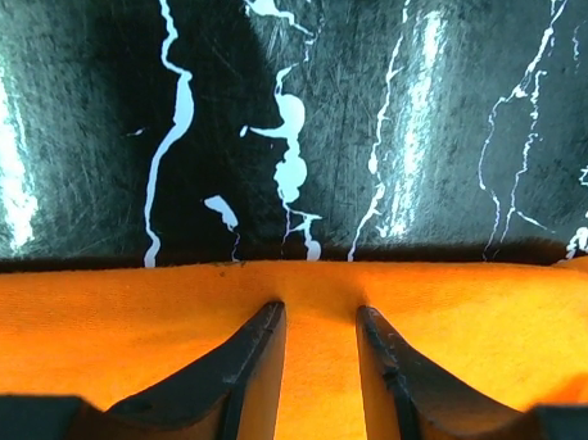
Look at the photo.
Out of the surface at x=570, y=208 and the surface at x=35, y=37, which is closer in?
the surface at x=35, y=37

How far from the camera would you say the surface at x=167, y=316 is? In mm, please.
roughly 137 millimeters

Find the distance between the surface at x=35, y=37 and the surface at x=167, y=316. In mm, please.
roughly 73 millimeters

